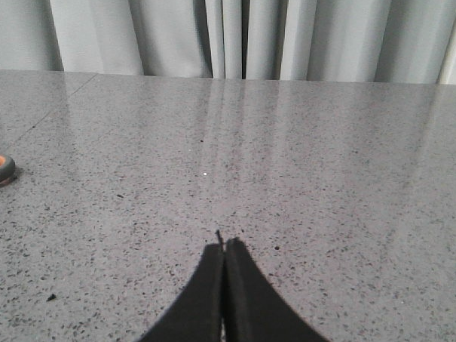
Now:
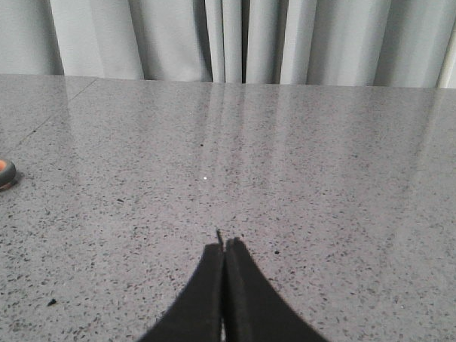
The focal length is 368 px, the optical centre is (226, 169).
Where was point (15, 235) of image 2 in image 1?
[14, 230]
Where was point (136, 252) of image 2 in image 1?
[136, 247]
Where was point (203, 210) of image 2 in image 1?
[203, 205]
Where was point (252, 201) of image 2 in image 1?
[252, 197]
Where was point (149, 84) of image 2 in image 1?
[149, 80]
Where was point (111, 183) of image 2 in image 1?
[110, 178]
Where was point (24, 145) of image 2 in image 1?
[23, 141]
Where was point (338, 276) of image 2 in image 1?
[339, 272]
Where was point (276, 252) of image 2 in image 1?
[277, 248]
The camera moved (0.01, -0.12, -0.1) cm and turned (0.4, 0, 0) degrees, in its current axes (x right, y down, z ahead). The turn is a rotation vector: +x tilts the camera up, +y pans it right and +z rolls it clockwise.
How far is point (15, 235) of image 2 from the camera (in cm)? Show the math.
In image 1: (14, 230)
Lens distortion: small
Corrected for the turn = (14, 230) rotated by (-0.4, 0, 0) degrees = (14, 233)
Shift in y = 233 - 235 = -2 px, too small to triangulate
Depth by eye ~ 24.4 cm
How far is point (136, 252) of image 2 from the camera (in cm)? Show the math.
In image 1: (136, 247)
Lens distortion: small
Corrected for the turn = (136, 247) rotated by (-0.4, 0, 0) degrees = (136, 250)
Shift in y = 250 - 252 = -2 px, too small to triangulate
Depth by eye ~ 23.2 cm
